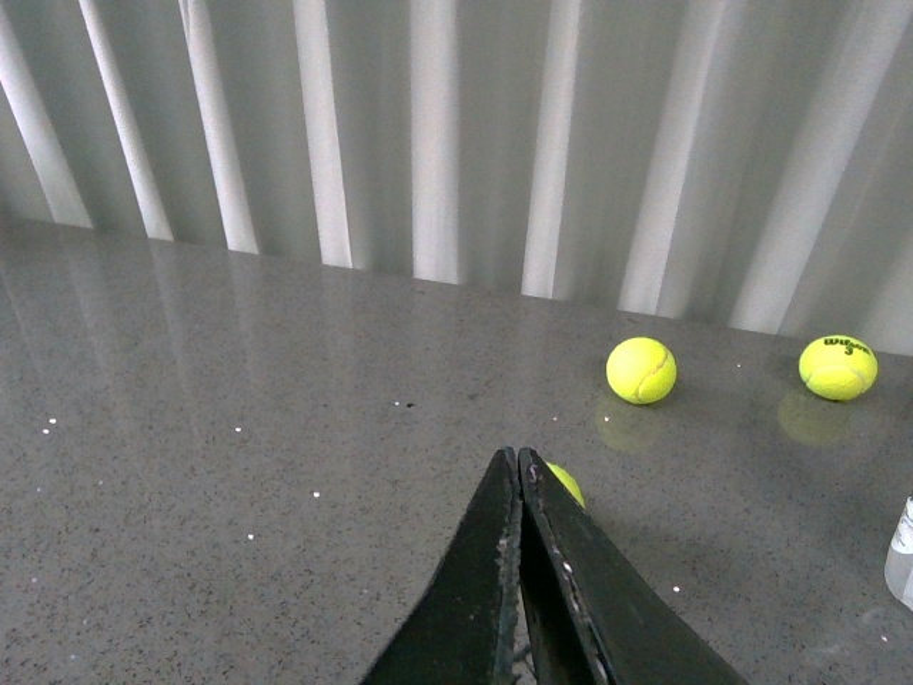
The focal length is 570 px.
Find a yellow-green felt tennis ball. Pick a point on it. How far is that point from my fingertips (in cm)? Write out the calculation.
Where the fingertips would meet: at (505, 470), depth ≈ 10.2 cm
Yellow-green felt tennis ball: at (838, 367), depth ≈ 56.8 cm
Ahead = object depth − fingertip depth = 56.8 − 10.2 = 46.6 cm
Right of the fingertips ≈ 37.6 cm
Down from the fingertips ≈ -0.4 cm
Total distance = √(ahead² + right² + down²) = √(46.6² + 37.6² + (-0.4)²) = 59.9 cm
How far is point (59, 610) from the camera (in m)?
0.355
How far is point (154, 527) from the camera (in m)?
0.412
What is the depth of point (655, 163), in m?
0.642
